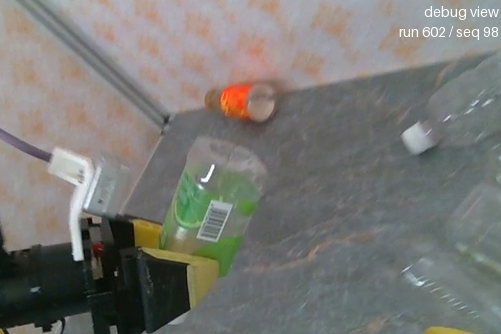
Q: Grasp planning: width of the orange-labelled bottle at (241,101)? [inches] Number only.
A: 2
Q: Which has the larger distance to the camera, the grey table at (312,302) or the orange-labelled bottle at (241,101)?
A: orange-labelled bottle
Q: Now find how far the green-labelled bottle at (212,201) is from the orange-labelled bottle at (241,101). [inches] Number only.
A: 15
